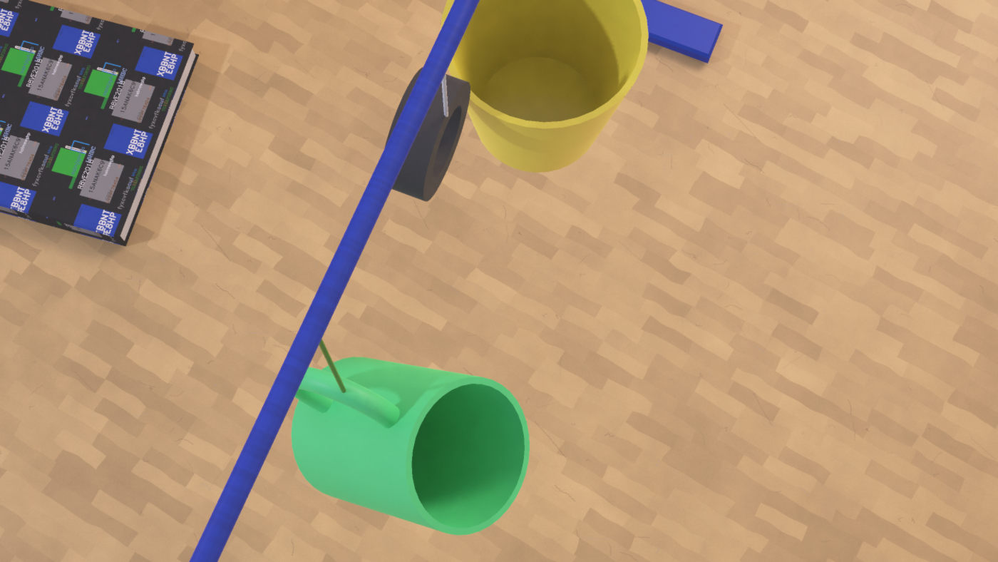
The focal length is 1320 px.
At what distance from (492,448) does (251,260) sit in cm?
38.7

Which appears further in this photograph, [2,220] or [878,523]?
[2,220]

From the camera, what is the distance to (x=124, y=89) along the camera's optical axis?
0.95 metres

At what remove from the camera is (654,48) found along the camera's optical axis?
0.98m

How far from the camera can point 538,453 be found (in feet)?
2.94

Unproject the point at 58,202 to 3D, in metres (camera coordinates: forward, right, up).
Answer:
(0.925, -0.307, 0.054)

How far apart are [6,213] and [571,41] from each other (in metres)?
0.49

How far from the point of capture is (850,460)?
895mm

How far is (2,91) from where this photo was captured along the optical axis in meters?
0.95

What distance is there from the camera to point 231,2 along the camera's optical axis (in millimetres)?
993

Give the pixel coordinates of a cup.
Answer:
[547, 74]

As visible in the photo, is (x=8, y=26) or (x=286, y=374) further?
(x=8, y=26)

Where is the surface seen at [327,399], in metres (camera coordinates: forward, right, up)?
(0.589, -0.076, -0.053)

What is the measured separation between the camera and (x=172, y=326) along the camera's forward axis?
919 mm

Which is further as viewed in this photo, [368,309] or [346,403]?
[368,309]

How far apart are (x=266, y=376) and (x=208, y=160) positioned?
0.17 m

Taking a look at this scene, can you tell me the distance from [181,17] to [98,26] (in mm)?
61

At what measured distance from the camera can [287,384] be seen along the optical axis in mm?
436
